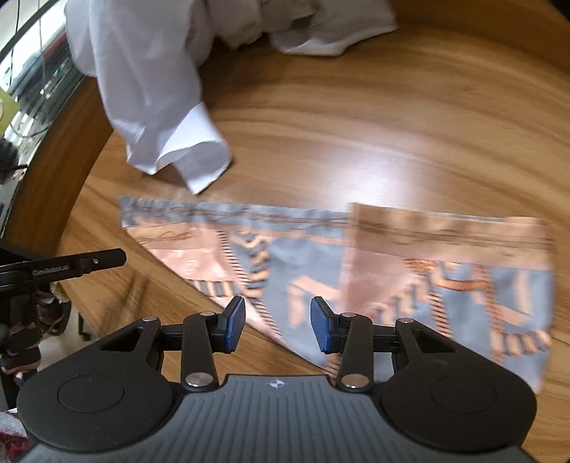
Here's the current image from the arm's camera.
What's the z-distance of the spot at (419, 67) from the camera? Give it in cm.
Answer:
About 24.0 cm from the camera.
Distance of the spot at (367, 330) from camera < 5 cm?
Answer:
No
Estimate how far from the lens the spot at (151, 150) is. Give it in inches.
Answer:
Depth: 12.6 in.
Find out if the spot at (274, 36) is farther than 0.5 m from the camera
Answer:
No
